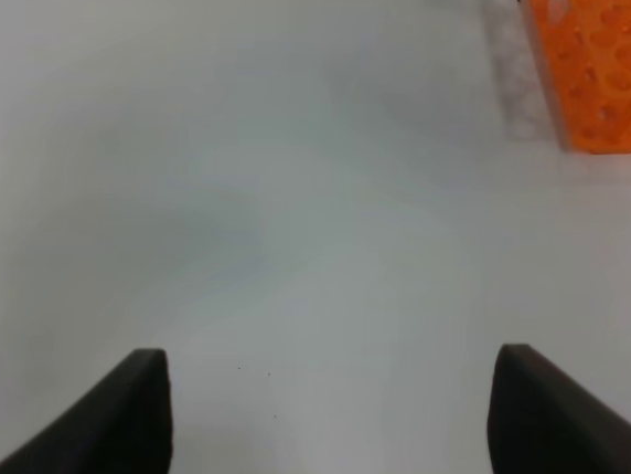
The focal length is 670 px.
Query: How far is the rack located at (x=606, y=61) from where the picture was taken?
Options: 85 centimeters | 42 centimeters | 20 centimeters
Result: 42 centimeters
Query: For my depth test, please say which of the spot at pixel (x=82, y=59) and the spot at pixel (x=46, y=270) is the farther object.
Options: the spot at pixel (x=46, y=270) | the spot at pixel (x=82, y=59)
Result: the spot at pixel (x=82, y=59)
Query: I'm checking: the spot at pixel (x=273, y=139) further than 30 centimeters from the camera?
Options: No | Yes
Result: Yes
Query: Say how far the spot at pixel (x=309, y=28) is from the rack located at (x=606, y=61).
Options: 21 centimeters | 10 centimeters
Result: 21 centimeters
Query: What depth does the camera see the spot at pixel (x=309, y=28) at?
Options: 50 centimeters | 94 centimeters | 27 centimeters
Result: 50 centimeters
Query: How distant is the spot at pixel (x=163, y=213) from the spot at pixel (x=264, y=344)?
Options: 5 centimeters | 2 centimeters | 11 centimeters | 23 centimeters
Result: 11 centimeters
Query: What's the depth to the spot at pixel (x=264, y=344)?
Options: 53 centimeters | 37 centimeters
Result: 37 centimeters
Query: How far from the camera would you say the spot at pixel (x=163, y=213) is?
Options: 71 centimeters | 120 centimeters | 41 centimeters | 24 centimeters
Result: 41 centimeters
